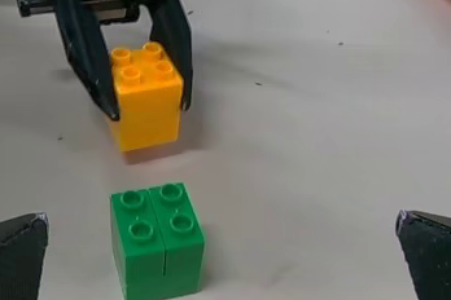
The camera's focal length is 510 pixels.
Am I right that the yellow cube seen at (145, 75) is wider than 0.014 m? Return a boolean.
True

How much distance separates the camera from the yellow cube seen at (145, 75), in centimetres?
Approx. 23.2 cm

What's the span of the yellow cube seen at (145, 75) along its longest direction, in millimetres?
Approx. 50 mm

